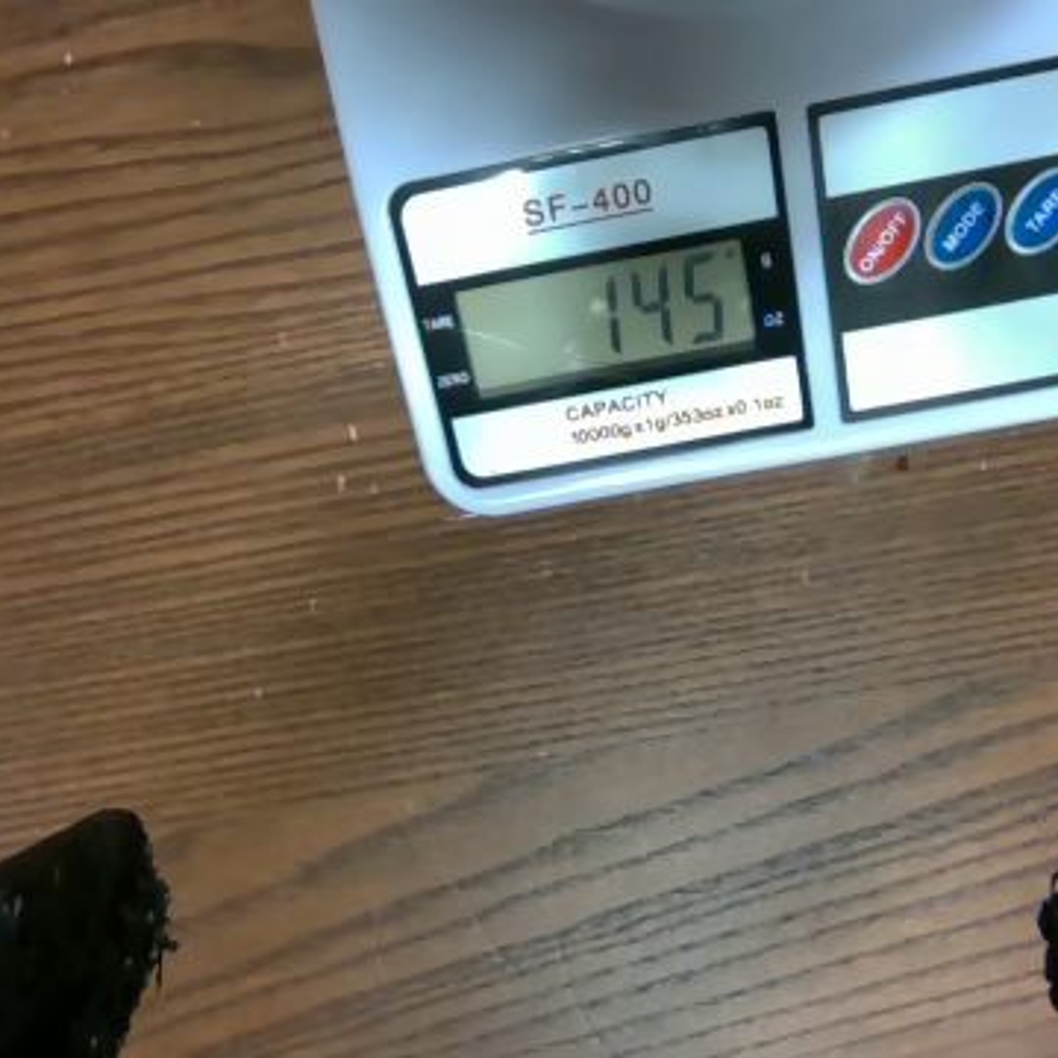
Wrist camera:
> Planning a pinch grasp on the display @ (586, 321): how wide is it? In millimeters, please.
About 18 millimeters
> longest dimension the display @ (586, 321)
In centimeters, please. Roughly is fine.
About 5 centimeters
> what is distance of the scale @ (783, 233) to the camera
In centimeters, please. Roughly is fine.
About 17 centimeters
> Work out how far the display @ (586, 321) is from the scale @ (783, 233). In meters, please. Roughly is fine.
About 0.04 meters
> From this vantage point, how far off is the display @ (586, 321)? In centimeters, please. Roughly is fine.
About 17 centimeters
